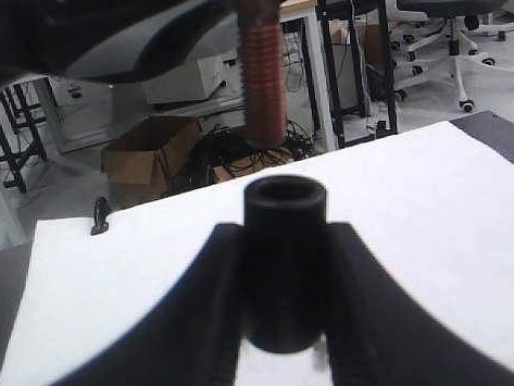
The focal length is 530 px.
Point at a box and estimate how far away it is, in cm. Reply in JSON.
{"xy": [141, 162], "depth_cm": 204.0}
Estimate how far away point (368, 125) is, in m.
2.474
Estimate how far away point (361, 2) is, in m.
2.159
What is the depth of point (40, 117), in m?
3.281
